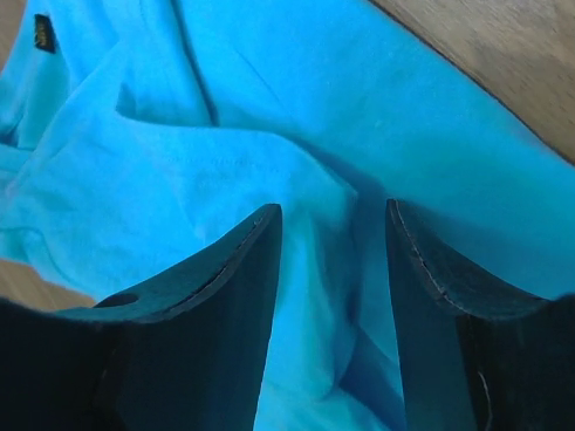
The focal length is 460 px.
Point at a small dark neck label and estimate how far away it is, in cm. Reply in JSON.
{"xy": [43, 26], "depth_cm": 21.1}
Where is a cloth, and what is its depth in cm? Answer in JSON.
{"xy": [220, 80], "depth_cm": 17.1}
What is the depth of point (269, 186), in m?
0.161
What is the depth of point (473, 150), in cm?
13.4
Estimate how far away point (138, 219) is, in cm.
20.4
